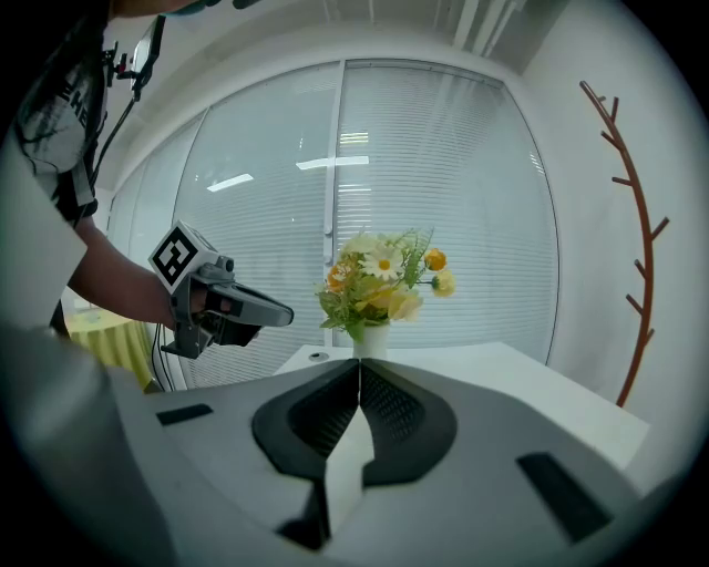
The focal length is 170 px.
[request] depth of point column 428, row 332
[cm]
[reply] 60.7
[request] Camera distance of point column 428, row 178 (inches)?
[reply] 23.9
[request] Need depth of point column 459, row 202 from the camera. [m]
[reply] 0.594
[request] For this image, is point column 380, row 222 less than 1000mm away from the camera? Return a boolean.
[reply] true
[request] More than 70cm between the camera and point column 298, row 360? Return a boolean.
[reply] false
